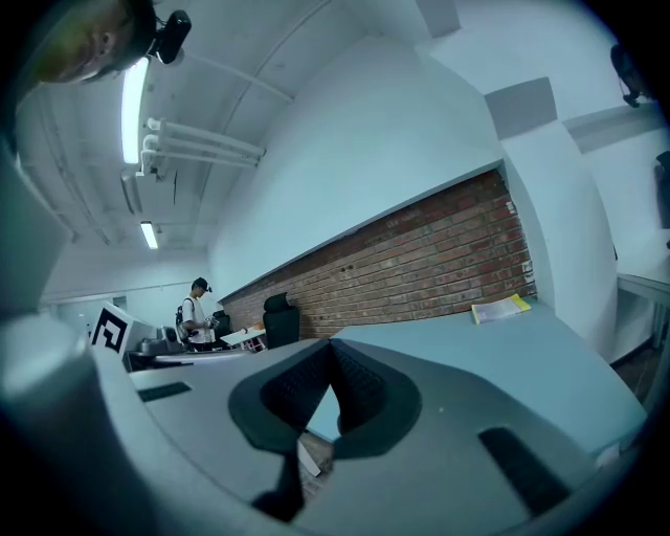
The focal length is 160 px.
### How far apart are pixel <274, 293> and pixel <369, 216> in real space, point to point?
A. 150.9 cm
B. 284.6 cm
A.

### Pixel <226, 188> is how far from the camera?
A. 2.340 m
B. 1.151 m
A.

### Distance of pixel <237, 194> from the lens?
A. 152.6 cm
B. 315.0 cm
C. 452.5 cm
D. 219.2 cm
D.

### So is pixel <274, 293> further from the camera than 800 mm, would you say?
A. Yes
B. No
A.

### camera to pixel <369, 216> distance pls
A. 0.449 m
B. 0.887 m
B.

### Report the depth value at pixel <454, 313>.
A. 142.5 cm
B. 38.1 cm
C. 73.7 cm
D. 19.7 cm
C.

